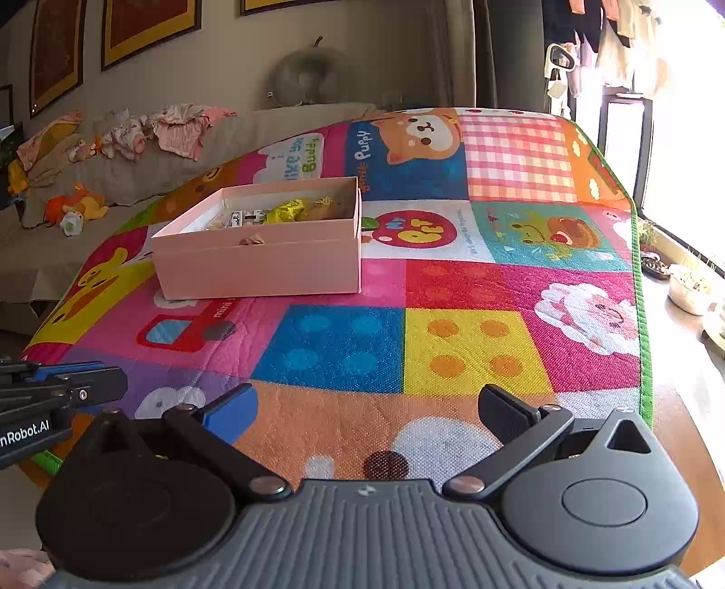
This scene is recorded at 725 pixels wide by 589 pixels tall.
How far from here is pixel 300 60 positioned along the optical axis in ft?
3.514

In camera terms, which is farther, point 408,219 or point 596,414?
point 408,219

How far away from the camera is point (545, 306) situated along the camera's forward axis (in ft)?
0.903

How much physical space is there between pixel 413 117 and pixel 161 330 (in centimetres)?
53.3

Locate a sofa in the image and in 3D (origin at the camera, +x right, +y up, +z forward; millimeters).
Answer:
(113,181), at (-1203, 597, 1180)

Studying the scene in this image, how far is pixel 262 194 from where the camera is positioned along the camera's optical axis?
1.426 ft

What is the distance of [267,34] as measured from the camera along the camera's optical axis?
1.048 meters

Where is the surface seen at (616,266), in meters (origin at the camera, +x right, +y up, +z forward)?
(0.317, 0.052, 0.343)

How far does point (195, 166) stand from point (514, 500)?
1438 millimetres

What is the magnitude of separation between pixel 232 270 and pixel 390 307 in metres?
0.144

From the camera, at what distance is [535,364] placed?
0.214 metres

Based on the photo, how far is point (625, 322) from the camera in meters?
0.248

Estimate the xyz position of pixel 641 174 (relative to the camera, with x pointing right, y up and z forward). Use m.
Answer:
(2.151, 1.043, 1.837)

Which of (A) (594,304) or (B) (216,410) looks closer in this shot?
(B) (216,410)

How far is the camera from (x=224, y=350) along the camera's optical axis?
233 mm

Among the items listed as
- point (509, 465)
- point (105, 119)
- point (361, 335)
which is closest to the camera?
point (509, 465)

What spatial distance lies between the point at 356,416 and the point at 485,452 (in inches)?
2.95

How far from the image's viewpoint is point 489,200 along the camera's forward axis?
0.497m
